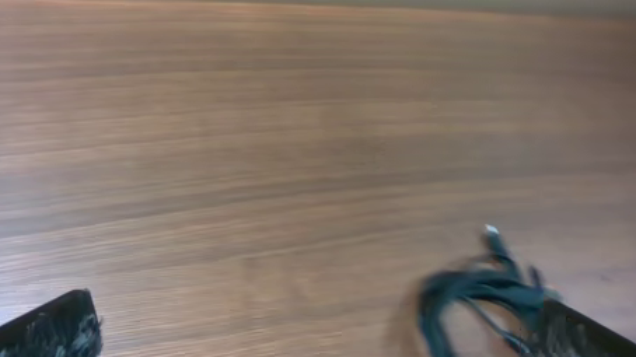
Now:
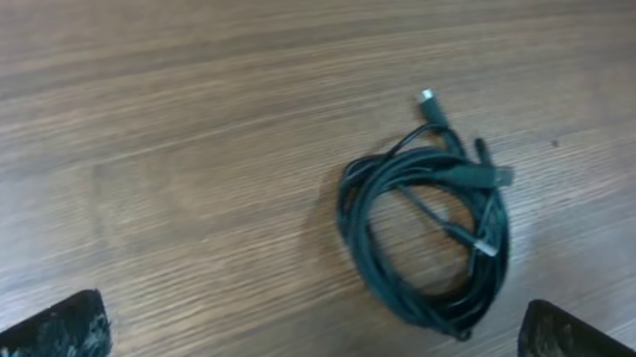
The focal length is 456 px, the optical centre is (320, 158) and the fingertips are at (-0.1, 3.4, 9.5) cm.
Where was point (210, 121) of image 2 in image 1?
[328, 234]
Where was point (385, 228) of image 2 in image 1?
[455, 331]
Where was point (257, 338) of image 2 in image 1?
out of view
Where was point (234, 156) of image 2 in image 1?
[343, 261]
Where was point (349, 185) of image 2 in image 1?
[427, 293]
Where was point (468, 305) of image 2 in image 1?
out of view
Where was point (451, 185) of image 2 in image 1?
[510, 302]
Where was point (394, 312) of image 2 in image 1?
out of view
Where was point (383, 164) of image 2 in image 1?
[454, 279]
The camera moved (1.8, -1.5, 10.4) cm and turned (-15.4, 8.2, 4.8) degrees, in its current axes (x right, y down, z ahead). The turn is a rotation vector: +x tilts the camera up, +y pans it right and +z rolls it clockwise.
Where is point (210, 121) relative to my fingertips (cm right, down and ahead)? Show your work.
In image 1: (328, 234)
Lens distortion: small
Corrected for the turn = (328, 234) rotated by (15.4, -8.2, -4.8) degrees = (264, 112)
Parallax in x = 264 - 210 = 54 px
Pixels from centre = 264 - 320 = -56 px
Depth = (focal length * move right - pixels from centre * move ahead) / parallax = (456 * 1.8 - (-56) * 10.4) / 54 = (820.8 - (-582.4)) / 54 = 1403.2 / 54 = 26.0 cm
Right of the camera = (x - centre x) * depth / focal length = (210 - 320) * 26.0 / 456 = -6.3 cm
Down from the camera = (y - centre y) * depth / focal length = (121 - 158) * 26.0 / 456 = -2.1 cm
Offset = (right, down, depth) - fingertips = (-6.3, -2.1, 26.0) - (-0.1, 3.4, 9.5) = (-6.2, -5.5, 16.5) cm
Between the fingers? no
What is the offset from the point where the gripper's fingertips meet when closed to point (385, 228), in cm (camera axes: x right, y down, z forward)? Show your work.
In image 1: (455, 331)
Lens distortion: small
Corrected for the turn = (455, 331) rotated by (15.4, -8.2, -4.8) degrees = (388, 190)
Parallax in y = 190 - 228 = -38 px
Pixels from centre = 190 - 158 = 32 px
Depth = (focal length * move down - pixels from centre * move ahead) / parallax = (456 * (-1.5) - 32 * 10.4) / (-38) = (-684 - 332.8) / (-38) = -1016.8 / (-38) = 26.8 cm
Right of the camera = (x - centre x) * depth / focal length = (385 - 320) * 26.8 / 456 = 3.8 cm
Down from the camera = (y - centre y) * depth / focal length = (228 - 158) * 26.8 / 456 = 4.1 cm
Offset = (right, down, depth) - fingertips = (3.8, 4.1, 26.8) - (-0.1, 3.4, 9.5) = (3.9, 0.7, 17.3) cm
Between the fingers? no
